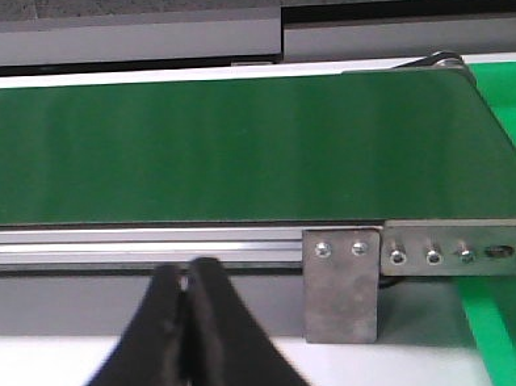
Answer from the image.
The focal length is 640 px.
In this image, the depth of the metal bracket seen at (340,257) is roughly 29.4 cm.
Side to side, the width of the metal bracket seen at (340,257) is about 3.3 cm.
